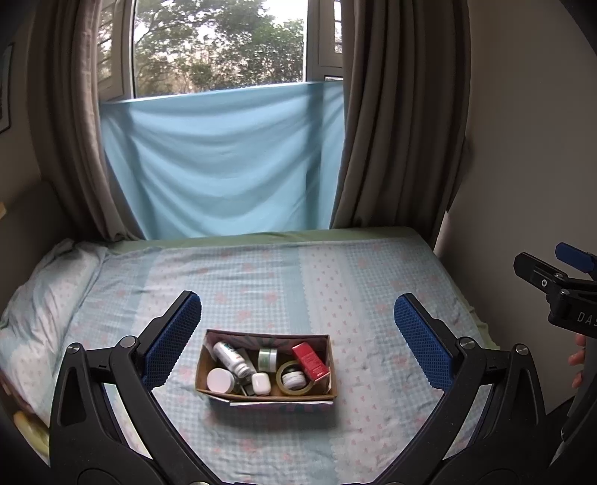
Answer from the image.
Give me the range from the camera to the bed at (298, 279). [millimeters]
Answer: about 802 mm
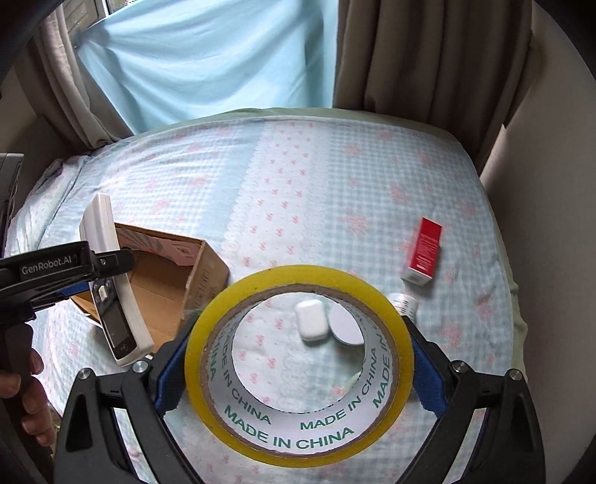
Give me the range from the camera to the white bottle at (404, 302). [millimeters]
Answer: about 285 mm
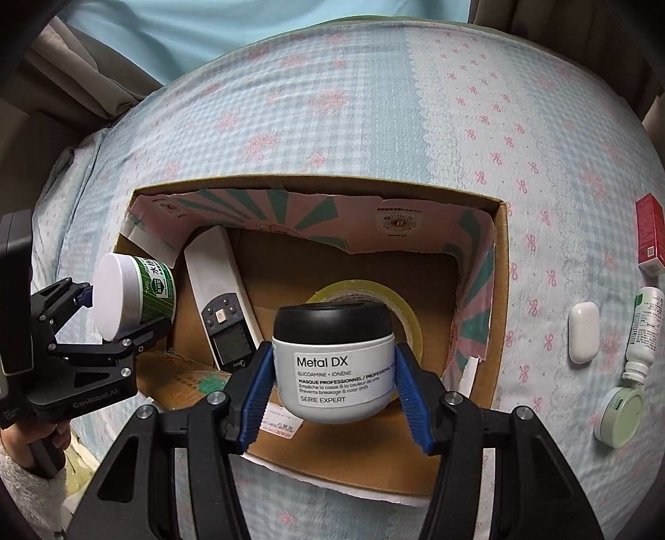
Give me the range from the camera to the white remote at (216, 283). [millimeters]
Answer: about 237 mm
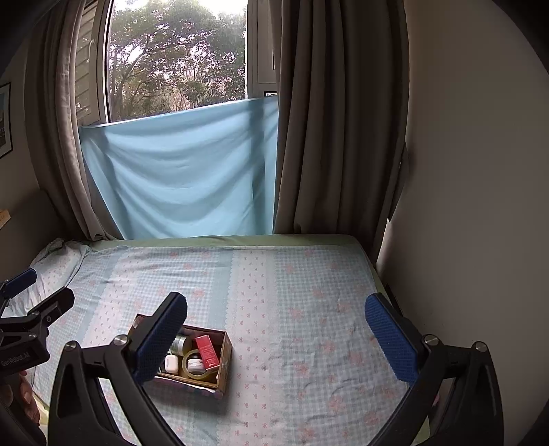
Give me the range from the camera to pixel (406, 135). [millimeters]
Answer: about 714 mm
